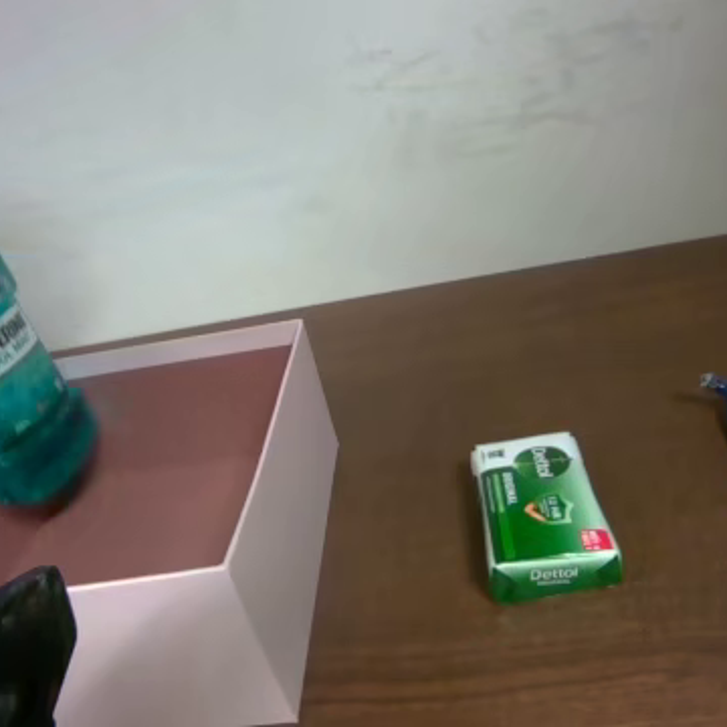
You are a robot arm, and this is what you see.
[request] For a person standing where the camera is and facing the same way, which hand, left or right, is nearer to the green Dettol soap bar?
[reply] right
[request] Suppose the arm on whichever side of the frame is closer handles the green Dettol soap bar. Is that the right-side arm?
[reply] yes
